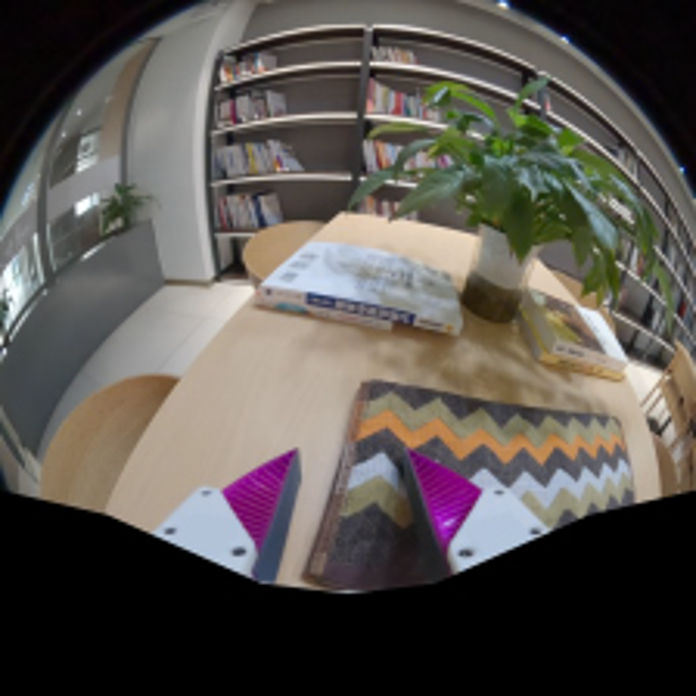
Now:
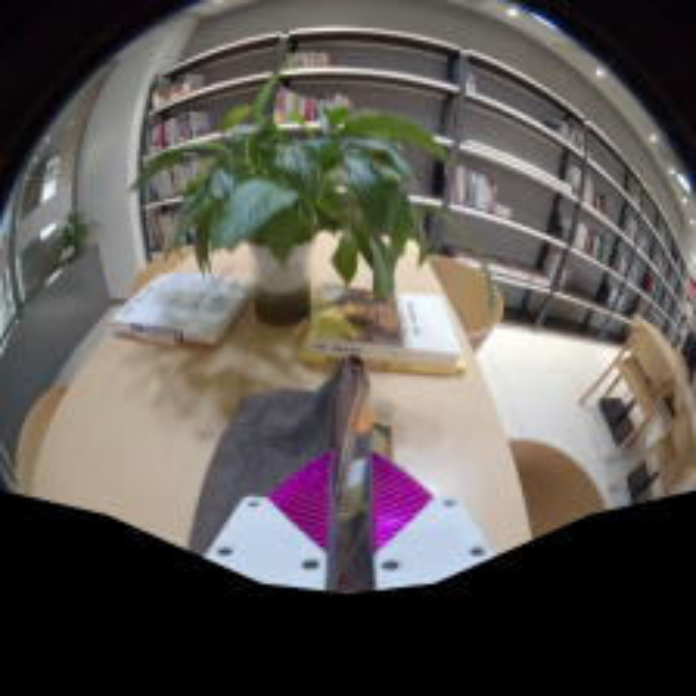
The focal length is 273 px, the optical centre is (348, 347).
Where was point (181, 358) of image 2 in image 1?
[413, 349]
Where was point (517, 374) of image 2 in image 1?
hidden
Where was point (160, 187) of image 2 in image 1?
[228, 165]
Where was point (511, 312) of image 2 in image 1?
hidden
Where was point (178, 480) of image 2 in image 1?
hidden
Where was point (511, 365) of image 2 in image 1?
hidden
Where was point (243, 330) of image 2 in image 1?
[467, 323]
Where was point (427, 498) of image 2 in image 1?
on the gripper
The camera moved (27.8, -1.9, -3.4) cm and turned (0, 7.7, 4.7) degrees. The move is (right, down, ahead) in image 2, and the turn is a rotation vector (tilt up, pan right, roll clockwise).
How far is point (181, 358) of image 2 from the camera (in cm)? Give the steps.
In image 1: (413, 349)
Lens distortion: too large to triangulate
Estimated depth ~ 34.7 cm
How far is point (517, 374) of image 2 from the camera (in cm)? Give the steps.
In image 1: hidden, so can't triangulate
Estimated depth ~ 152.9 cm
